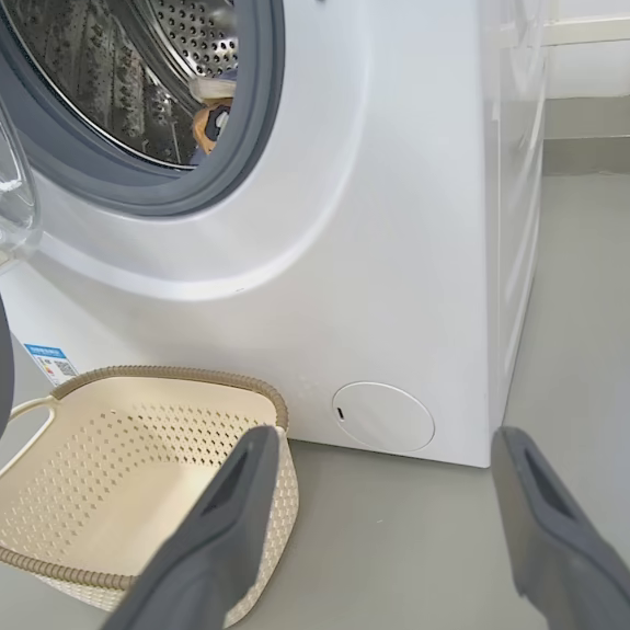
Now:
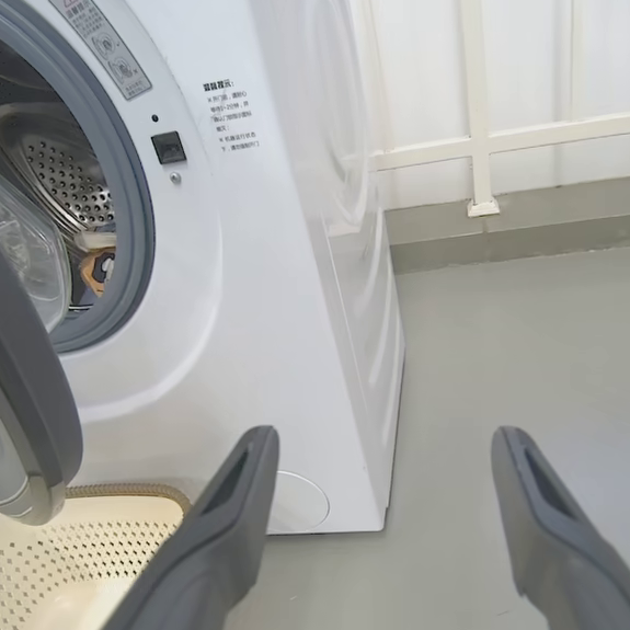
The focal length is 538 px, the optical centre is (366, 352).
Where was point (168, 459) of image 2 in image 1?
[265, 354]
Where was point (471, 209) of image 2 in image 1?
out of view
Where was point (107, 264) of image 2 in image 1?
[222, 119]
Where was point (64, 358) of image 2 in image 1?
[157, 224]
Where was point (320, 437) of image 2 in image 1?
[440, 357]
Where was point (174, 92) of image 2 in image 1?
out of view
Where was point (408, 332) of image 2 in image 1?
[535, 246]
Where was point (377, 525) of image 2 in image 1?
[485, 462]
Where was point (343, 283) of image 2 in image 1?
[502, 169]
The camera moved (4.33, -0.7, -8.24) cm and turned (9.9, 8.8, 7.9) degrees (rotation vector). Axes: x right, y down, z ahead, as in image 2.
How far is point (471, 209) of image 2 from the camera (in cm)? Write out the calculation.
In image 1: out of view, so can't triangulate
Estimated depth ≈ 113.7 cm
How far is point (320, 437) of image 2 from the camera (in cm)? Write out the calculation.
In image 1: (440, 357)
Lens distortion: small
With the camera's turn undone = (440, 357) rotated by (-9.9, -8.8, -7.9) degrees = (364, 446)
Disparity in x = 364 - 320 = 44 px
Pixels from centre = 364 - 366 = -2 px
Depth = (focal length * move right - pixels from centre * move ahead) / disparity = (538 * 4.33 - (-2) * (-8.24)) / 44 = (2329.54 - 16.48) / 44 = 2313.06 / 44 = 52.6 cm
